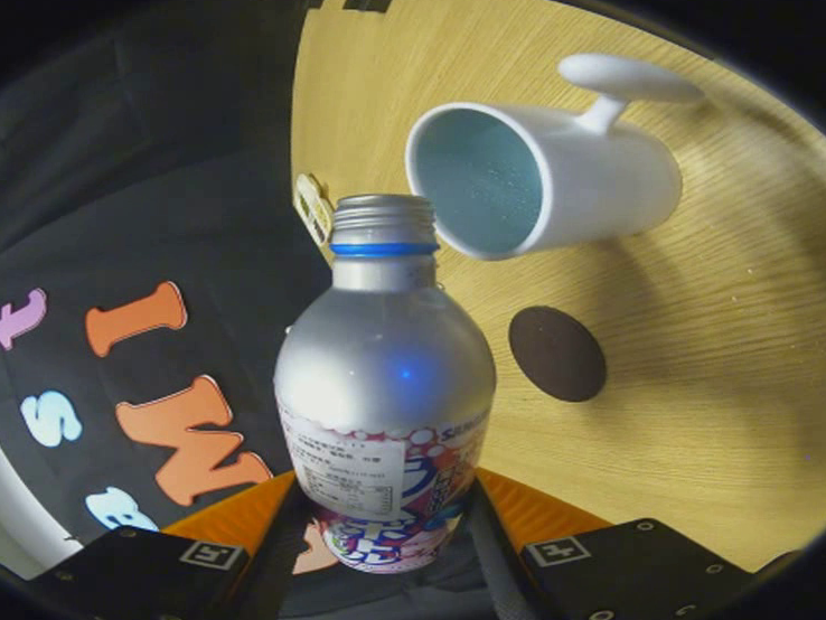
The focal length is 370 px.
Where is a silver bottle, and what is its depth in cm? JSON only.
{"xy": [387, 362], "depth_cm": 8.4}
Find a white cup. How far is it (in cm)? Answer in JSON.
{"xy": [561, 185], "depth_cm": 7.8}
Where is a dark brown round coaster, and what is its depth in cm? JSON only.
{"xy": [556, 350], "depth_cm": 21.1}
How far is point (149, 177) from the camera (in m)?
0.606
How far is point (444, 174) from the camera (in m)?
0.117
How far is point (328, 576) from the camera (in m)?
0.647
